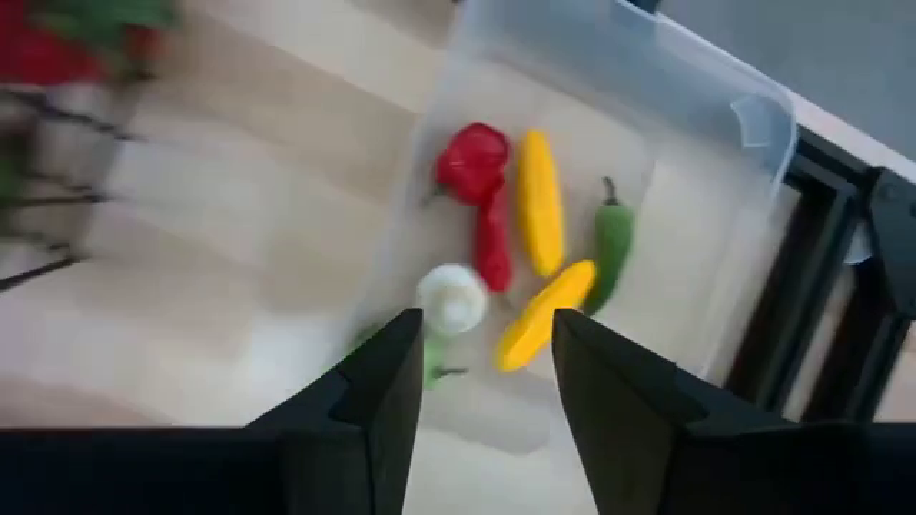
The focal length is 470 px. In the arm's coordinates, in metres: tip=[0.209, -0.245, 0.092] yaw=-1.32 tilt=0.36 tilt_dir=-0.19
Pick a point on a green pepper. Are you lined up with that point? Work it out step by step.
Green pepper: pixel (616, 216)
Going straight down, the gripper lands at: (448, 292)
Gap right in the picture ≈ 0.078 m
Gap up in the picture ≈ 0.032 m
Picture right, in the arm's axes = (cos(yaw), sin(yaw)) = (cos(-1.32), sin(-1.32)) = (0.248, -0.969)
Picture up, in the arm's axes = (-sin(yaw), cos(yaw)) = (0.969, 0.248)
Move = gap right × picture right + gap up × picture up = 0.078 × (0.248, -0.969) + 0.032 × (0.969, 0.248) = (0.050, -0.068) m
Target = tip + move = (0.209, -0.245) + (0.050, -0.068) = (0.259, -0.313) m
Length of the move = √(0.050² + (-0.068)²) = 0.084 m
Lined up (within 0.02 m)? 0.084 ≥ 0.02, so no
